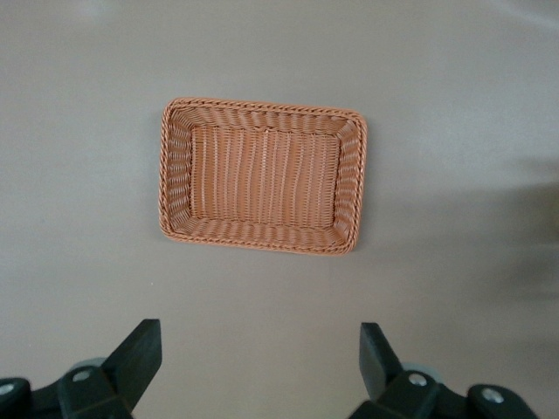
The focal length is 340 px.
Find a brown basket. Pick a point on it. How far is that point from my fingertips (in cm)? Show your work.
Where the fingertips would meet: pixel (261, 341), depth: about 16.4 cm
Brown basket: pixel (261, 175), depth: about 62.4 cm
Forward = object depth - fingertip depth = 62.4 - 16.4 = 46.0 cm
Right of the fingertips: about -2.8 cm
Down from the fingertips: about -13.3 cm
Total distance = sqrt(forward^2 + right^2 + down^2) = sqrt(46.0^2 + (-2.8)^2 + (-13.3)^2) = 48.0 cm
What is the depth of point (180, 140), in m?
0.60
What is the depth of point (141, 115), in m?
0.62
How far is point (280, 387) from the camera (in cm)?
67.4
